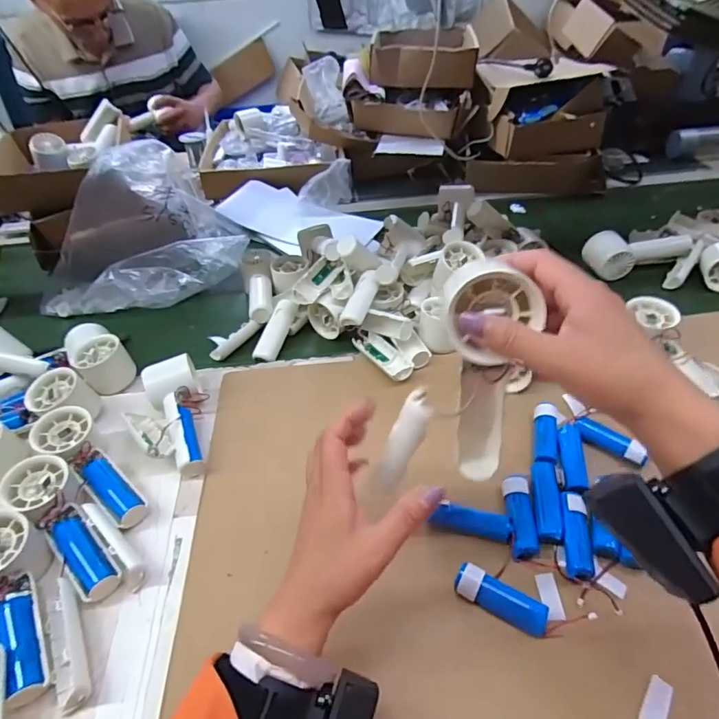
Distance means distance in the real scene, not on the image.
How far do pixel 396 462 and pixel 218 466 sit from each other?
0.23 metres

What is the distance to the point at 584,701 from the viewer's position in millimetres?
349

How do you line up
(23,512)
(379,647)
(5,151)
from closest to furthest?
(379,647), (23,512), (5,151)

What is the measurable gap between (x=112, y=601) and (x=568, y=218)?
95.9 cm

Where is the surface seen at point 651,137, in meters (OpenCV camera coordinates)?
(0.641, -0.486, 1.039)

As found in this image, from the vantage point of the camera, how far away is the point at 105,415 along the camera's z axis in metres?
0.56

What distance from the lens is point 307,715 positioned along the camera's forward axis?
294 millimetres

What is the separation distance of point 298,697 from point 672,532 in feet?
0.78

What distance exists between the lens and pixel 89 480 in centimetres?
47.5

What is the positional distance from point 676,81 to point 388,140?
62.9 cm

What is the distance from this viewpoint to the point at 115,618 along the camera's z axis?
1.338ft

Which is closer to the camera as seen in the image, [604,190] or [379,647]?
[379,647]

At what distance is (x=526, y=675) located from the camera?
1.208 ft

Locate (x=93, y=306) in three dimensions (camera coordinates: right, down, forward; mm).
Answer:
(-407, -81, 727)

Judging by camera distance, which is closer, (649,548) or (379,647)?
(649,548)

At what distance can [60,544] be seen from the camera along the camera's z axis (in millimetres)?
433

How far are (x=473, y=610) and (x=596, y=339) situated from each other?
259mm

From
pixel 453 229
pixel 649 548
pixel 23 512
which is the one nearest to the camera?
pixel 649 548

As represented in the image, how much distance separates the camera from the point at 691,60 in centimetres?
97.4

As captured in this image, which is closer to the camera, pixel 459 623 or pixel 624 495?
pixel 624 495

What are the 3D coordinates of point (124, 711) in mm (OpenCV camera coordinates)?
(-176, 263, 355)

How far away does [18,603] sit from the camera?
386 mm

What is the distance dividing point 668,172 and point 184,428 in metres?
1.05
